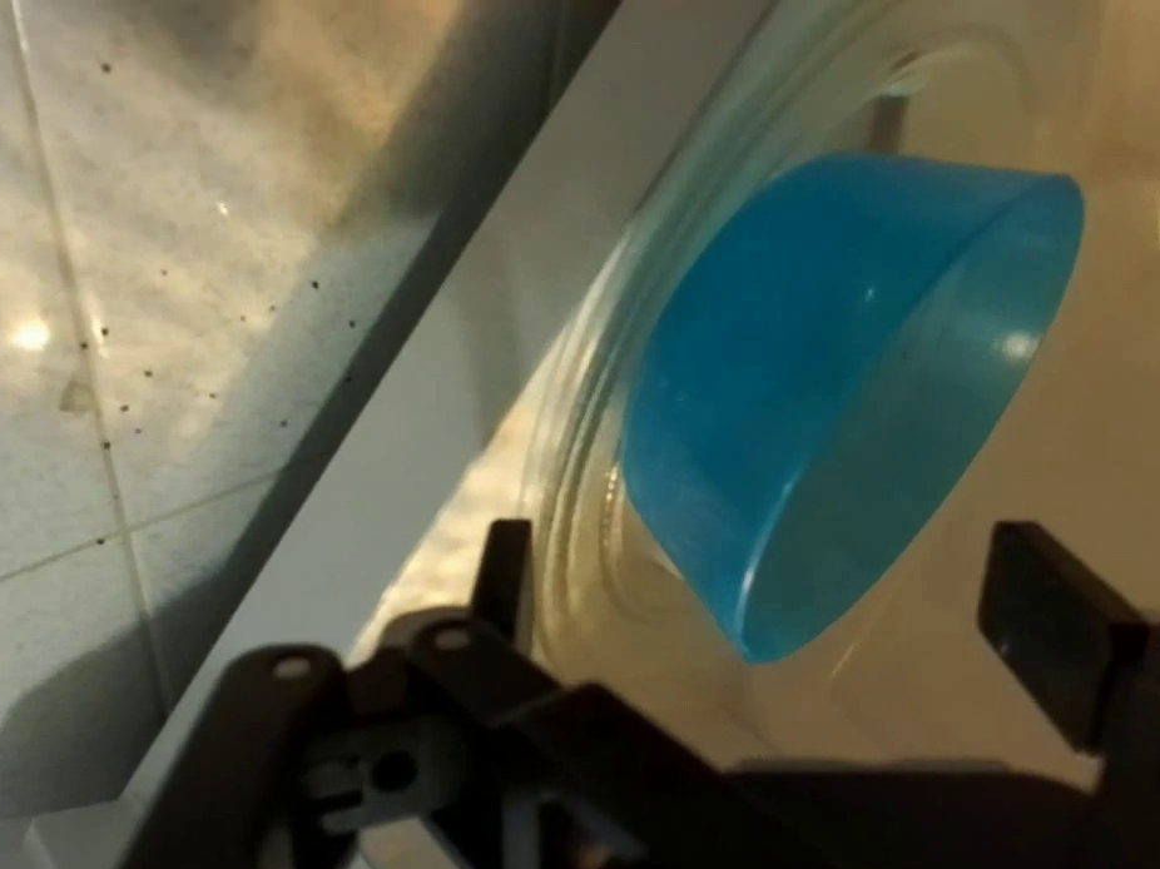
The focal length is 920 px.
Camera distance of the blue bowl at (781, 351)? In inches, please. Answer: Approx. 6.4 inches.
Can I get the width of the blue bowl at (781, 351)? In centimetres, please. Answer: Approx. 9.5 centimetres.
